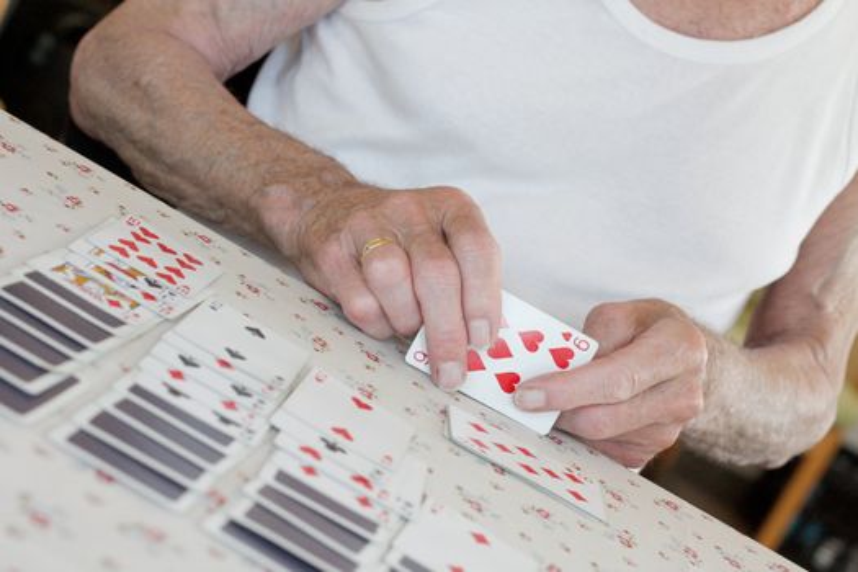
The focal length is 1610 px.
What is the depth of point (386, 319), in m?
0.891
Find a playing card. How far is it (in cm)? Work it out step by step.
Location: (517, 360)
Edges: (409, 363), (597, 344)
Size in pixels = sqrt((597 - 409)^2 + (363 - 344)^2) = 189 px
True size: about 10.5 cm
Depth = focal length * true size / size in pixels = 1610 * 10.5 / 189 = 89.4 cm
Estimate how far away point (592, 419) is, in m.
0.907
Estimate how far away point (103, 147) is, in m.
1.115
